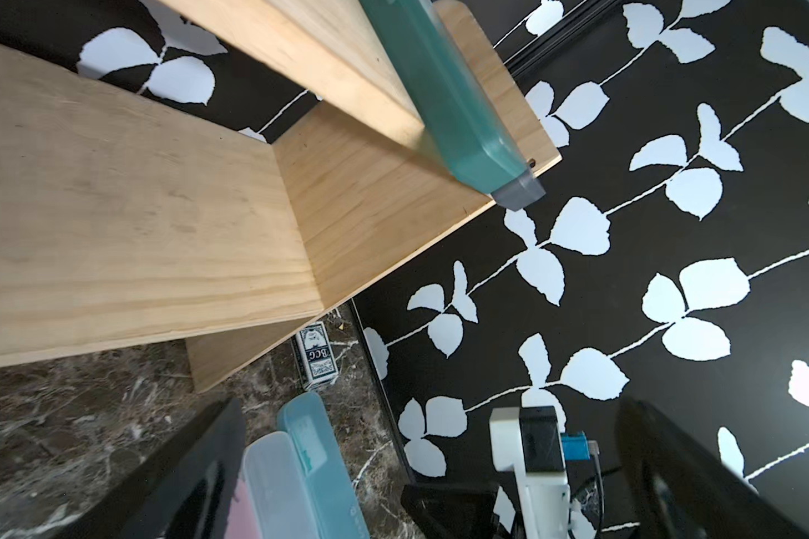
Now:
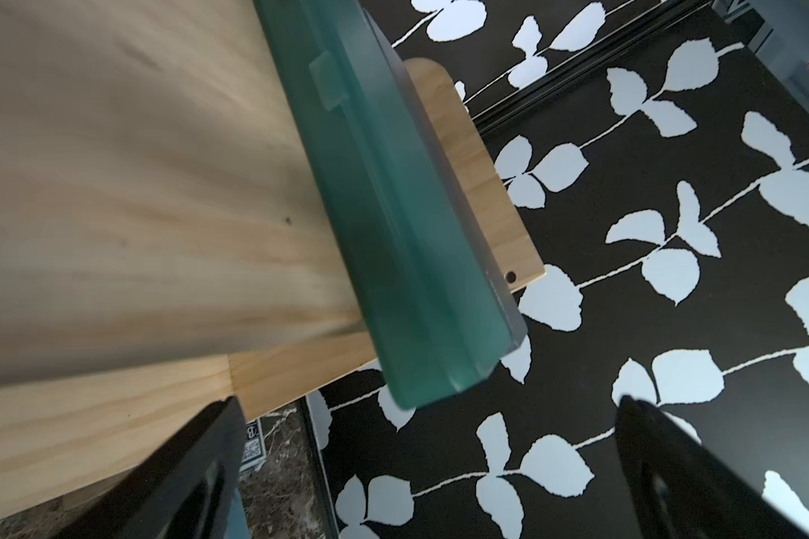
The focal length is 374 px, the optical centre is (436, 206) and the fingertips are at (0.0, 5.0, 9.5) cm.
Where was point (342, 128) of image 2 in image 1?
[400, 13]
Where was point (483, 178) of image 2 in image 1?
[504, 89]
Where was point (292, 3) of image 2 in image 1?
out of view
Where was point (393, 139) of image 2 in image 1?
[434, 24]
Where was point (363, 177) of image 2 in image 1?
[417, 42]
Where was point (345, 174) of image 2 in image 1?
[405, 44]
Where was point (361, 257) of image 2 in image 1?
[421, 91]
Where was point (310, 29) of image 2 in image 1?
out of view
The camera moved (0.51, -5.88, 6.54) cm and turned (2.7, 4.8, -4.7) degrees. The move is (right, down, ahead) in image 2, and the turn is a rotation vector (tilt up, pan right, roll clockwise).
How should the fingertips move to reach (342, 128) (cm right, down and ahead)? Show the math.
Same point in image 1: (400, 13)
Lens distortion: small, but non-square pixels can throw off triangulation
Depth: about 12.4 cm
Right of the camera: about -3.1 cm
Down from the camera: about -2.4 cm
Offset = (right, down, depth) - fingertips = (-3.1, -2.4, 12.4) - (0.0, 5.0, 9.5) = (-3.1, -7.4, 2.9) cm
If I closed now, would that point be between the fingertips? no
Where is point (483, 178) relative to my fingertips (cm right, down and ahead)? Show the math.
Same point in image 1: (504, 89)
Lens distortion: small, but non-square pixels can throw off triangulation
Depth: about 27.7 cm
Right of the camera: about 3.5 cm
Down from the camera: about -1.9 cm
Offset = (right, down, depth) - fingertips = (3.5, -1.9, 27.7) - (0.0, 5.0, 9.5) = (3.5, -6.9, 18.2) cm
If I closed now, would that point be between the fingertips? no
